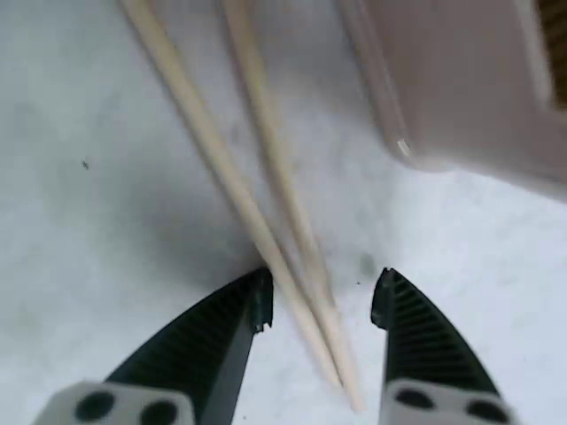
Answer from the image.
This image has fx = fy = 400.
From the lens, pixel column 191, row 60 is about 4.7 inches away.
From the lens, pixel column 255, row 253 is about 5.7 inches away.
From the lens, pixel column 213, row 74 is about 4.8 inches away.
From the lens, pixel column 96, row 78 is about 4.5 inches away.
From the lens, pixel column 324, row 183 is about 5.6 inches away.
